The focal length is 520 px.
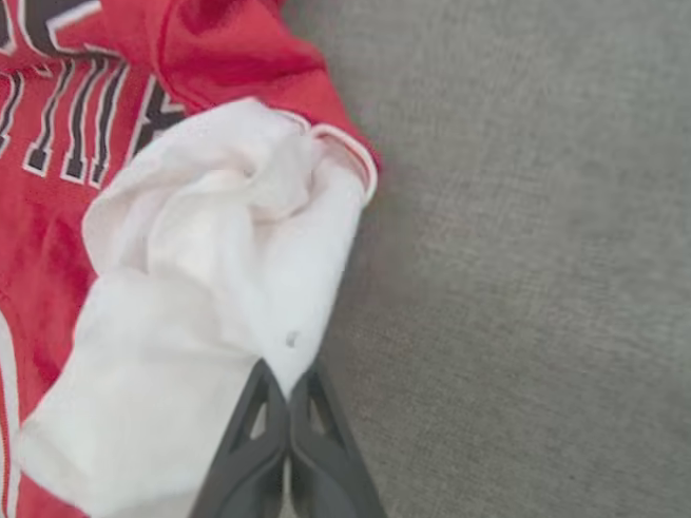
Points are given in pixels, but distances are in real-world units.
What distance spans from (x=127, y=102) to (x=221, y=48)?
62 millimetres

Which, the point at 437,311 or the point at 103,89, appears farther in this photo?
the point at 103,89

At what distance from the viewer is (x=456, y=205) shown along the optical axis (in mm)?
183

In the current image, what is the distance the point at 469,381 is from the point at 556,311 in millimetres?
33

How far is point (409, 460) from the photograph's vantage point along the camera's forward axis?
0.165m

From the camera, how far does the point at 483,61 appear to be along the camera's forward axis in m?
0.197

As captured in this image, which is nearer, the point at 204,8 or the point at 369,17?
the point at 204,8

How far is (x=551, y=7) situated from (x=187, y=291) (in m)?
0.163

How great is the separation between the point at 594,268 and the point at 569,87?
0.062 metres

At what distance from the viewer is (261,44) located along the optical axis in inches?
6.53

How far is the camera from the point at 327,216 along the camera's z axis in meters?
0.128

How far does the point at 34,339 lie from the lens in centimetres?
18.7

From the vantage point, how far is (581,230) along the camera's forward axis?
17.3cm

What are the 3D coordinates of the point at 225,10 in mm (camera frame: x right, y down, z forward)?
(-38, -77, 167)

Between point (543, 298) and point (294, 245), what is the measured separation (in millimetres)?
88

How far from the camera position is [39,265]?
0.199 m

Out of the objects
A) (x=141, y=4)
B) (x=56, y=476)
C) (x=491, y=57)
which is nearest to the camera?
(x=56, y=476)

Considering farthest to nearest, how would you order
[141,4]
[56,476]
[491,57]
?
[491,57], [141,4], [56,476]

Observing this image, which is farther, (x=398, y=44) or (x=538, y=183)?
(x=398, y=44)

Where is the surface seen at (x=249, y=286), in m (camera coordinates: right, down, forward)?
(-0.021, 0.006, 0.114)

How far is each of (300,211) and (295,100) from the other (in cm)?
5.5

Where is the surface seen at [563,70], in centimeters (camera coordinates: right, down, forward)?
(7.2, -6.2, 19.1)

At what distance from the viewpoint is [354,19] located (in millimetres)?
213
